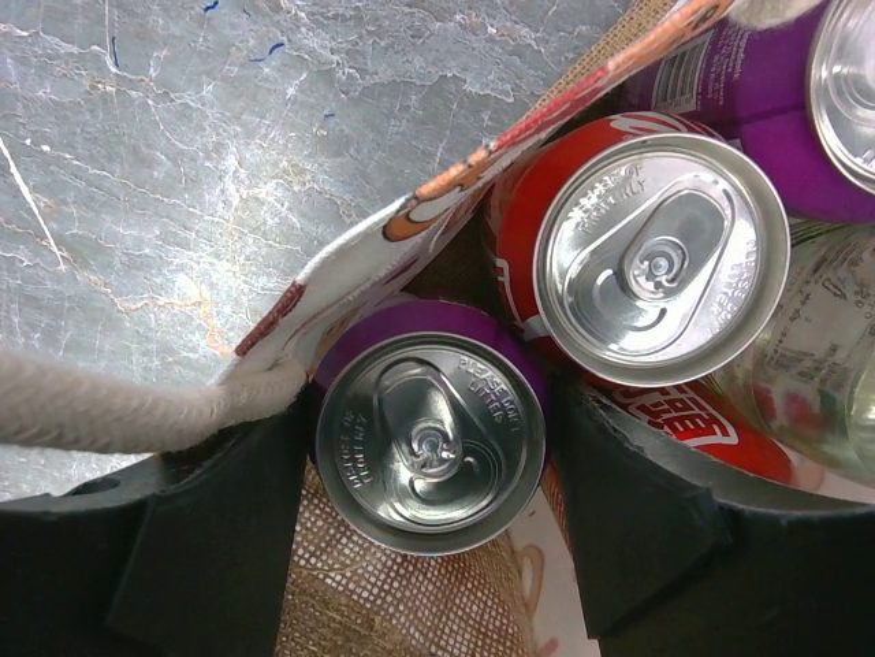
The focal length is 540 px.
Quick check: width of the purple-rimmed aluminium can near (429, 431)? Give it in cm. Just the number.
5.4
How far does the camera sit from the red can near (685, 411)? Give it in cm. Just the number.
13.0
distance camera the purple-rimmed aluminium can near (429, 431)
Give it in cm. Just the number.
12.4
